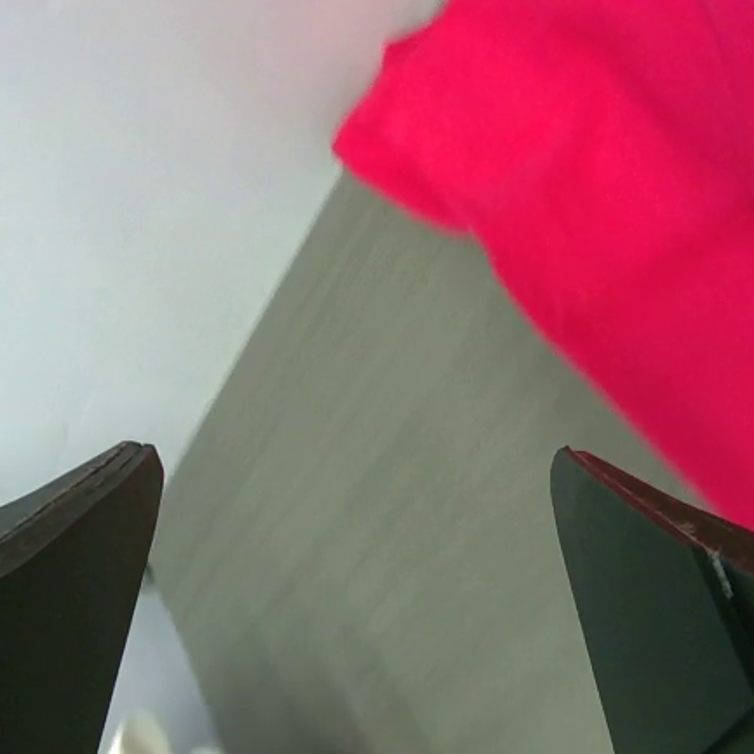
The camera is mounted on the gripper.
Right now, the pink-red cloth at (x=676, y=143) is 22 centimeters from the gripper tips.
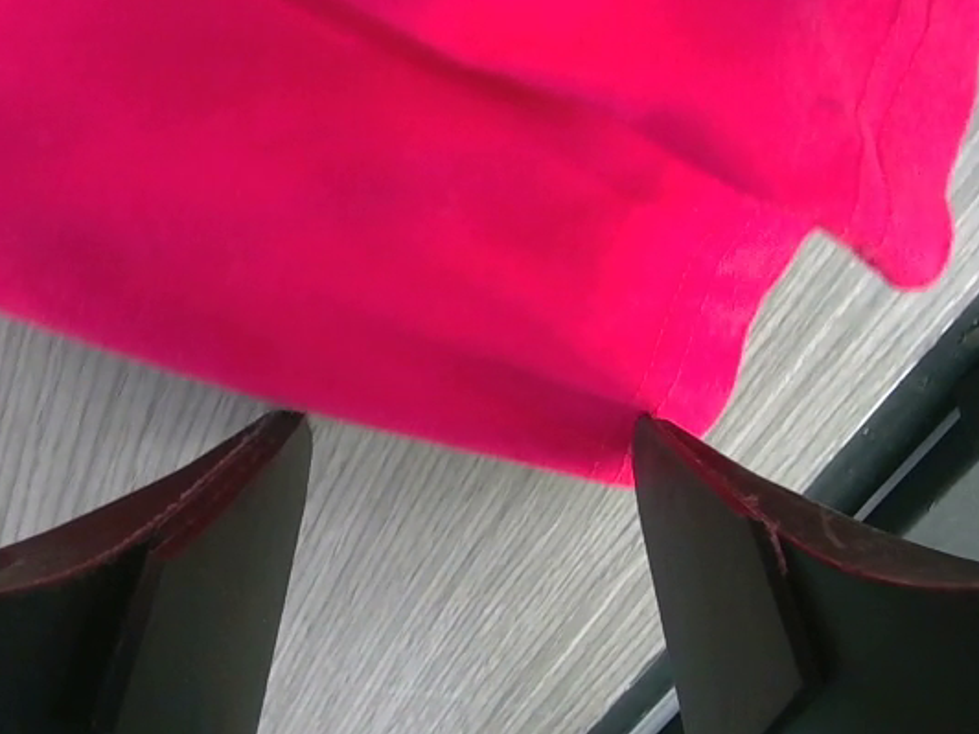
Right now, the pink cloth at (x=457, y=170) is 5 centimeters from the gripper tips.
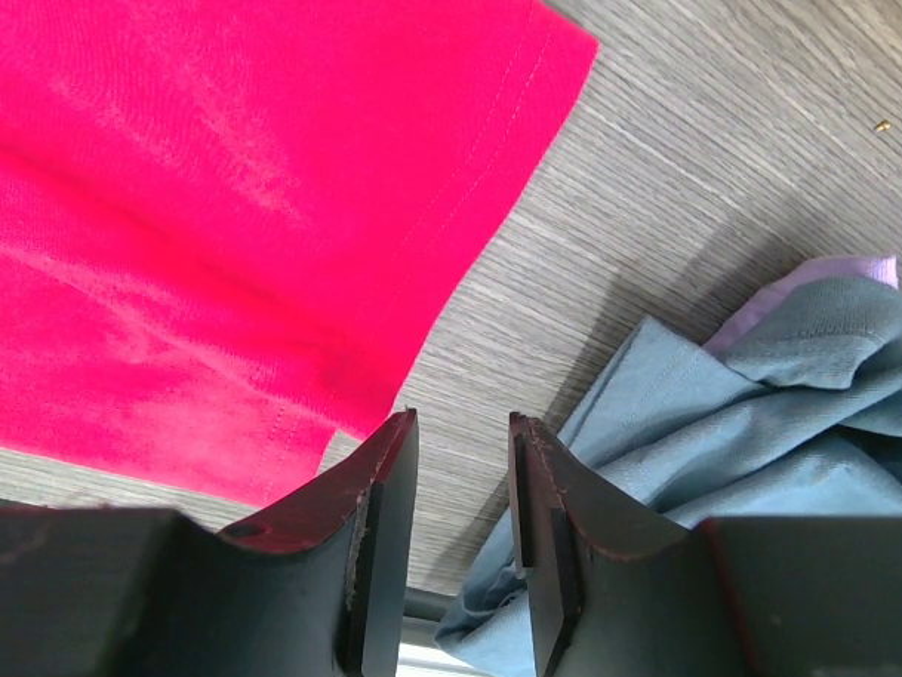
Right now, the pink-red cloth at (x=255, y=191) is 9 centimeters from the gripper tips.
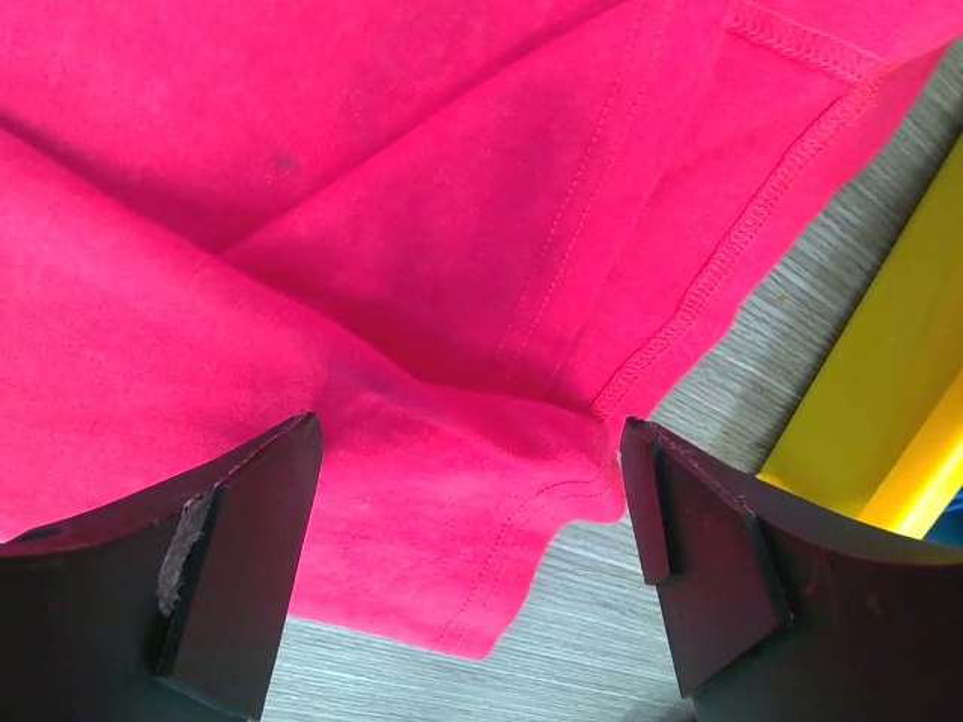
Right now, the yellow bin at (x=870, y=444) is 13 centimeters from the gripper tips.
